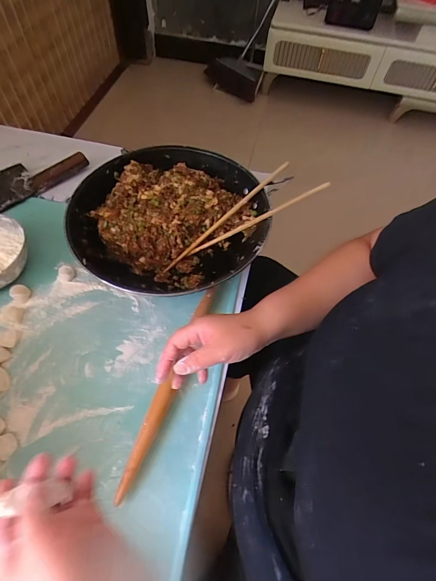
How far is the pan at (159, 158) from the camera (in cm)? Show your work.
Edge pixels: (64, 220), (271, 220)
Real size ≈ 35.0 cm
Size in the image = 271 - 64 = 207 px
Focal length ≈ 320 px
Depth = focal length × real size / size in the image = 320 × 35.0 / 207 = 54.1 cm
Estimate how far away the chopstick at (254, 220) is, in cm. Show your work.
Edge pixels: (191, 254), (330, 183)
Real size ≈ 24.5 cm
Size in the image = √((330 - 191)² + (254 - 183)²) = 156 px
Depth = focal length × real size / size in the image = 320 × 24.5 / 156 = 50.3 cm
